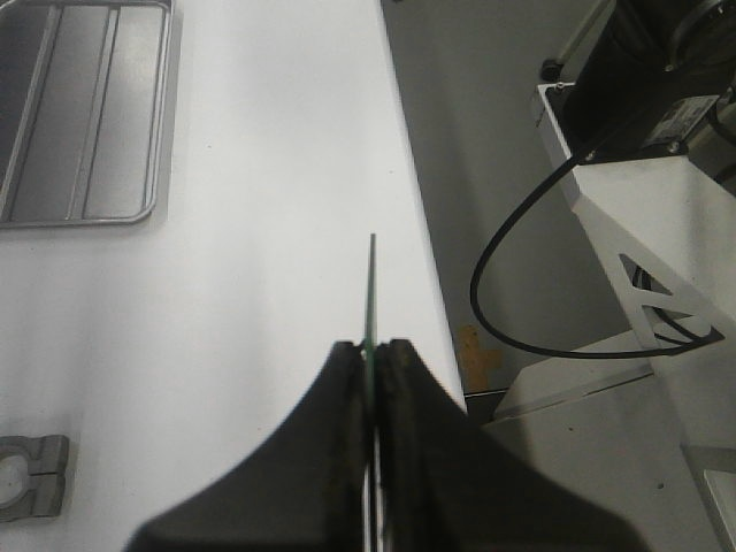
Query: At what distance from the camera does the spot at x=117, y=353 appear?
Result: Maybe 32.7 centimetres.
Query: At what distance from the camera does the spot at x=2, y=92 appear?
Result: Maybe 41.4 centimetres.
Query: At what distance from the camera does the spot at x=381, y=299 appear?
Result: Maybe 36.2 centimetres.
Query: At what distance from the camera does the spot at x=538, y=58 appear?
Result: Maybe 177.0 centimetres.
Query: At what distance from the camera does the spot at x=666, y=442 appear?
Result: Maybe 57.0 centimetres.
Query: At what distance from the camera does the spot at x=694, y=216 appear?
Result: Maybe 43.0 centimetres.
